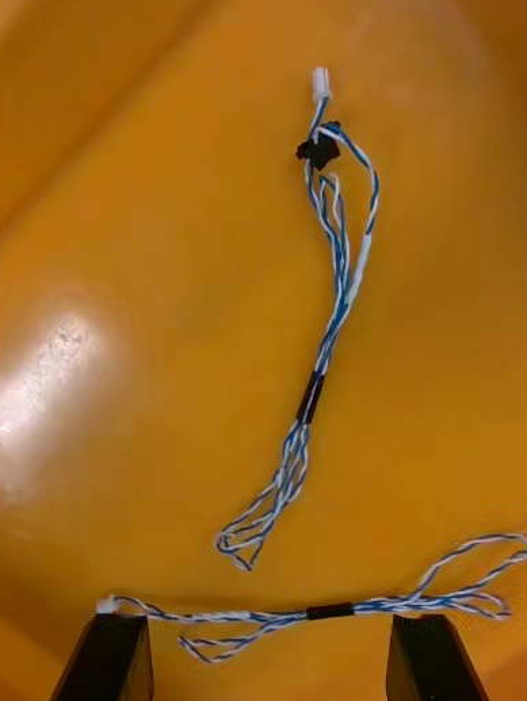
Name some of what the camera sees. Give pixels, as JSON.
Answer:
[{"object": "twisted cable", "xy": [327, 611]}]

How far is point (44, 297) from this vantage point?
0.606ft

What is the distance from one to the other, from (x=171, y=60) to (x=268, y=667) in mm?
238

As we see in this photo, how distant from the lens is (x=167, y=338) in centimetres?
18.8

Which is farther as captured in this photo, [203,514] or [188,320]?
[203,514]

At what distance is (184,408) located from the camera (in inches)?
7.67

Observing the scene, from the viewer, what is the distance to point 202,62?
164 millimetres

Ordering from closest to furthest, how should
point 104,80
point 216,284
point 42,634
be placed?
point 104,80, point 216,284, point 42,634

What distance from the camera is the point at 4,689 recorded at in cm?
21.1

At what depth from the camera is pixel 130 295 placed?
18.4 cm

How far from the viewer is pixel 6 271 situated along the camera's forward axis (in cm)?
18.3

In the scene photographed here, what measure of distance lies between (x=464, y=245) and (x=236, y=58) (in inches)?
3.65

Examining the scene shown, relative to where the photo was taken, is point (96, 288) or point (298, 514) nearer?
point (96, 288)

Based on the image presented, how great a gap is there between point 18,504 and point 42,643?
0.228ft

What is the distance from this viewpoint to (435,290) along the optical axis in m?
0.18

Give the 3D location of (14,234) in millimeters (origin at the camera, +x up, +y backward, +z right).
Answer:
(38, -179, -82)

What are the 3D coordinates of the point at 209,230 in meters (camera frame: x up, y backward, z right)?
(0.039, -0.177, -0.018)

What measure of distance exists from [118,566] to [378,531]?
0.347 feet
